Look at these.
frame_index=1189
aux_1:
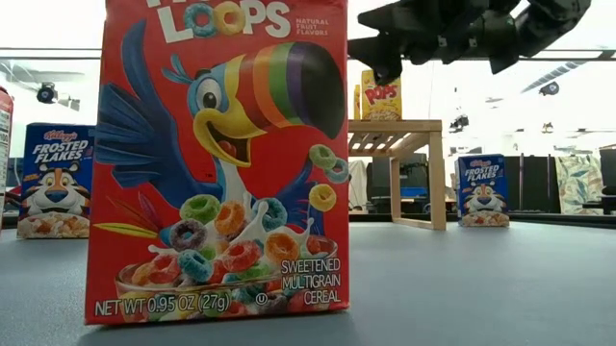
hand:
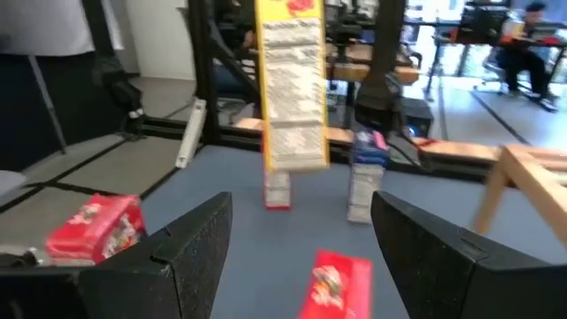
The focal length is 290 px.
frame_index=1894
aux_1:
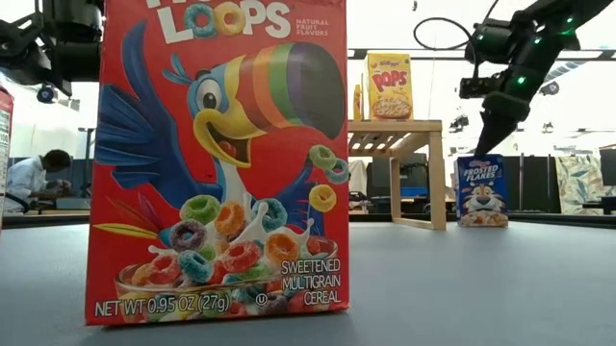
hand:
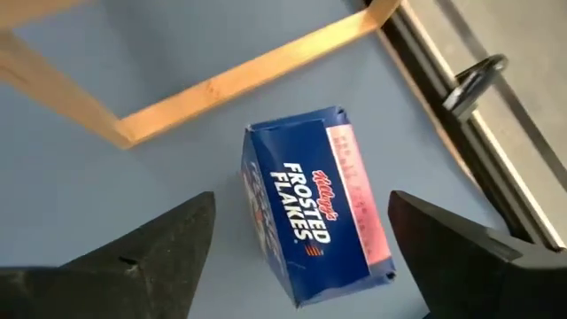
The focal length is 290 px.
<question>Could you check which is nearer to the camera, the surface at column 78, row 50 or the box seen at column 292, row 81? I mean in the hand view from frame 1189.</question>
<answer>The box seen at column 292, row 81.</answer>
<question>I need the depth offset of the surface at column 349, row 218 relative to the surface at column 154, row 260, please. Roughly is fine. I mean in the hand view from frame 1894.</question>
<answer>It's 38 millimetres deeper.</answer>
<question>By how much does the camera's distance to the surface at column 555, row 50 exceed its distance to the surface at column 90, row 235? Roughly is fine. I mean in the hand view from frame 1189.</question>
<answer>Looks like 3153 millimetres.</answer>
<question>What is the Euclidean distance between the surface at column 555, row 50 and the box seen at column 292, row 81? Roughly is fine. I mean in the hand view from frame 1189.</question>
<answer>I'd say 4722 millimetres.</answer>
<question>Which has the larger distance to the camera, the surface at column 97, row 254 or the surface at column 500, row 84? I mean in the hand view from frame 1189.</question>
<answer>The surface at column 500, row 84 lies farther out.</answer>
